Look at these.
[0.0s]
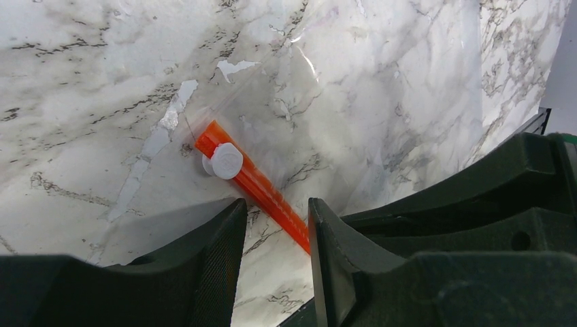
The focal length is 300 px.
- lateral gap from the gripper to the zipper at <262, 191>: Left by 0.3 inches
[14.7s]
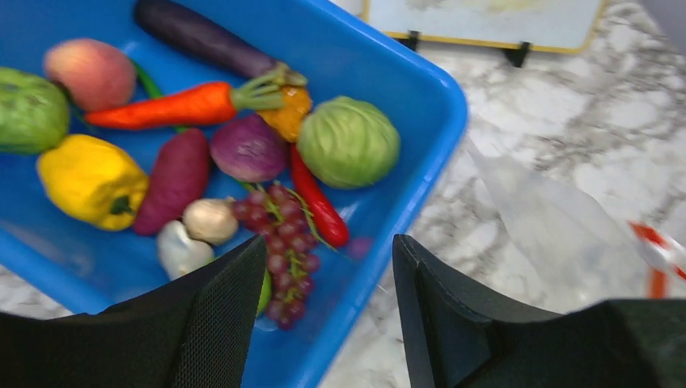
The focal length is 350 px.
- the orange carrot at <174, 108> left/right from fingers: Left by 6.3 inches
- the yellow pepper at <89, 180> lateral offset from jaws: Left by 8.2 inches
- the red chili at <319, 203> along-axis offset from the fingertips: 5.6 inches
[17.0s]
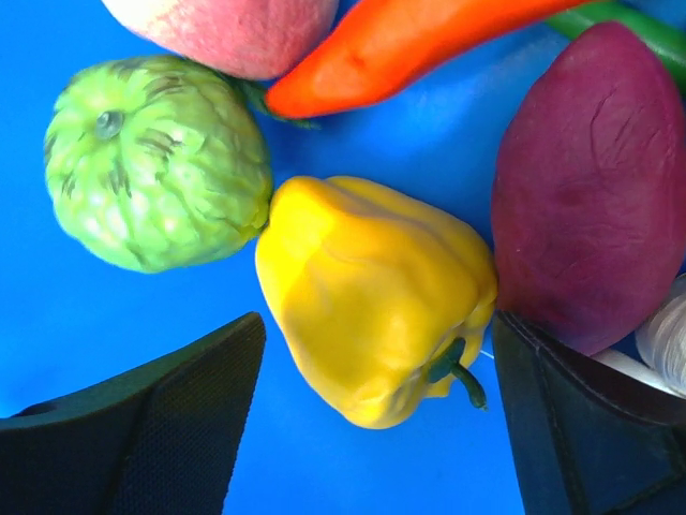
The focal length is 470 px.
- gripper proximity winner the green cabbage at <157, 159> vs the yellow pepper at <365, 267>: The yellow pepper
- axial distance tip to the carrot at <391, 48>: 1.3 inches
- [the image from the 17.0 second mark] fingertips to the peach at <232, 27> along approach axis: 1.9 inches
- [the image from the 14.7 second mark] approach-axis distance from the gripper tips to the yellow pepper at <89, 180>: 4.7 inches
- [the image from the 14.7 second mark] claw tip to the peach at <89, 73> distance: 12.5 inches
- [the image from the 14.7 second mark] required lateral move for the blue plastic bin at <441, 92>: Right
